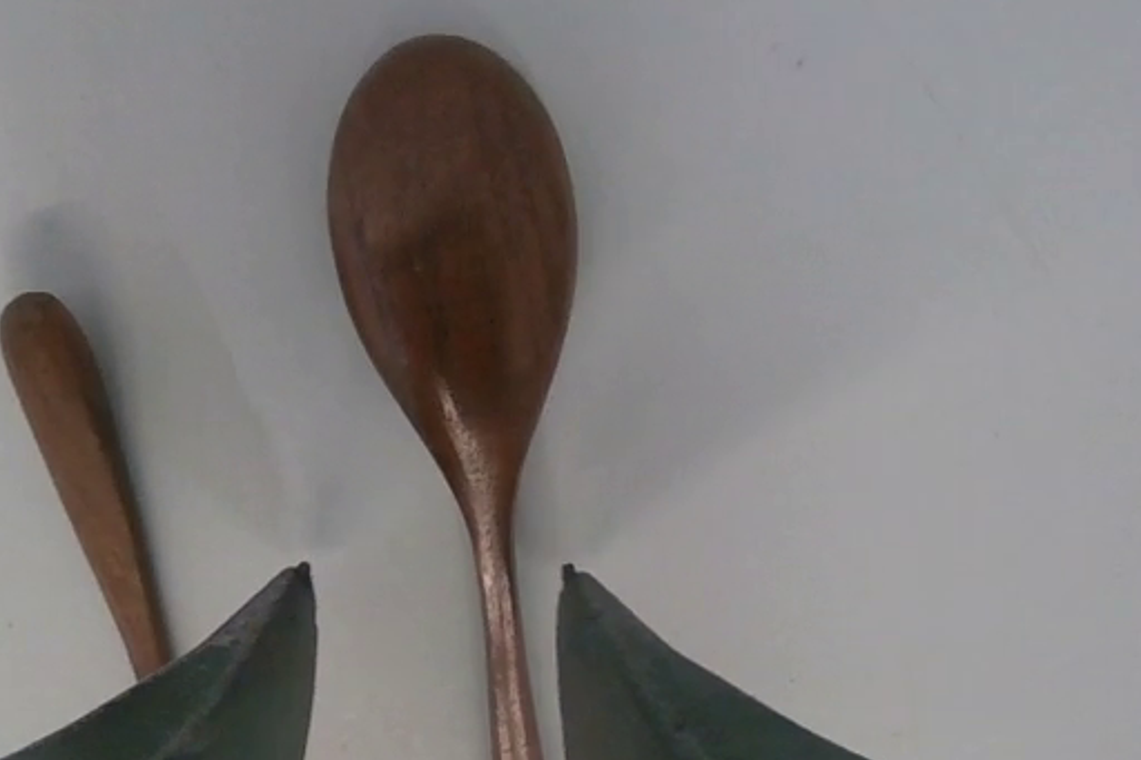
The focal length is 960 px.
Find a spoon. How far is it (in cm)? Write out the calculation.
Location: (45, 346)
Opposite edges: (58, 495), (125, 469)
Size in pixels = √((125 - 58)² + (495 - 469)²) = 72 px
True size ≈ 1.1 cm
Depth = focal length · true size / size in pixels = 960 · 1.1 / 72 = 14.7 cm
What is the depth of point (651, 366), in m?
0.143
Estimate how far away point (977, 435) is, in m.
0.146
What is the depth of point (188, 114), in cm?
13.0
